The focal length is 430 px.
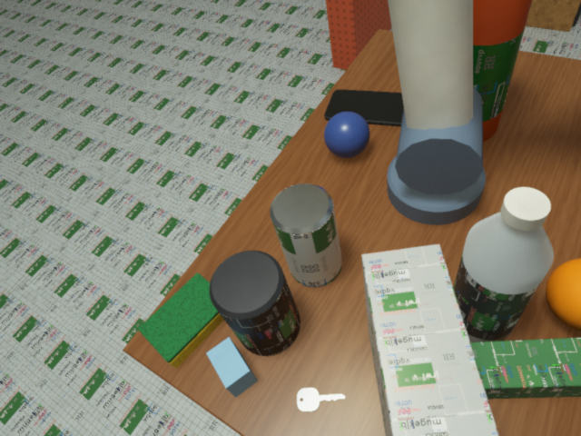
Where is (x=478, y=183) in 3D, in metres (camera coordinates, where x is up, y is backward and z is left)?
(0.043, -0.519, -0.229)

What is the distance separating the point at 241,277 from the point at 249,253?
2.7cm

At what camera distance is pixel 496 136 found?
0.60m

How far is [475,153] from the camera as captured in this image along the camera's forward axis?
0.43 metres

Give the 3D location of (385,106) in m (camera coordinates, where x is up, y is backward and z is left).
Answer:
(0.175, -0.670, -0.149)

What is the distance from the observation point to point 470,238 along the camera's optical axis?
0.36 meters

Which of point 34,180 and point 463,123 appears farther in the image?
point 34,180

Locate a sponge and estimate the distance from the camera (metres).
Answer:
[182, 322], 0.488 metres

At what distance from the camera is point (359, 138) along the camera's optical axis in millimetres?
584

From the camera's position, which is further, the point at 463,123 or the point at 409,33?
the point at 463,123

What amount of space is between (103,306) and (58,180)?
0.69m

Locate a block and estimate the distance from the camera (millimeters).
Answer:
[231, 367], 437 millimeters

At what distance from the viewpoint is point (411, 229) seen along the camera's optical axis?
538mm

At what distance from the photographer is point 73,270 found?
1.45 meters

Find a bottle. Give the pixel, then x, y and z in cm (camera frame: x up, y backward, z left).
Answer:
(503, 265), at (-3.7, -33.0, -16.5)

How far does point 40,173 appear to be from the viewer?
1.79 m

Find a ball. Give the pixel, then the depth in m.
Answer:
(347, 134), 0.580 m

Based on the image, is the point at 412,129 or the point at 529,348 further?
the point at 412,129

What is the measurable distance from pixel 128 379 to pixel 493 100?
3.684 feet

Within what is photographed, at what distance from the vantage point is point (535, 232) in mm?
315

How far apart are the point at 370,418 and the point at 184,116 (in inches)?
64.96
